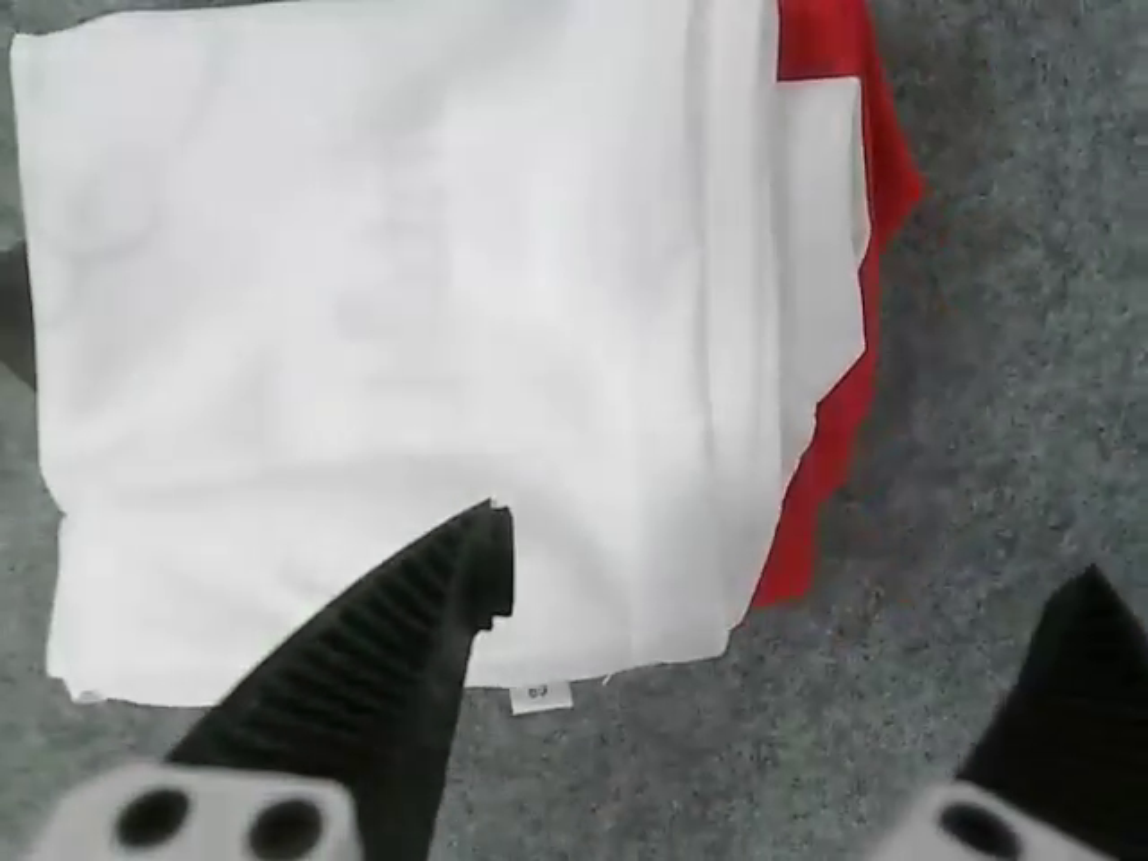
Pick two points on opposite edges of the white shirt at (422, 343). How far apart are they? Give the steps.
Physical size ~ 17.4 cm
Opposite edges: (37, 364), (861, 321)
Apparent size = sqrt((861 - 37)**2 + (364 - 321)**2) = 825 px
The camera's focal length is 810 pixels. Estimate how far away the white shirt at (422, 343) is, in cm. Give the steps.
Depth = focal length * physical size / apparent size = 810 * 17.4 / 825 = 17.1 cm
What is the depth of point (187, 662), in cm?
16.9
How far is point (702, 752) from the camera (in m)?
0.245
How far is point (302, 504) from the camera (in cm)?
16.9
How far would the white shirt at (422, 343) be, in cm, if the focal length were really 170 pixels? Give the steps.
Depth = focal length * physical size / apparent size = 170 * 17.4 / 825 = 3.6 cm
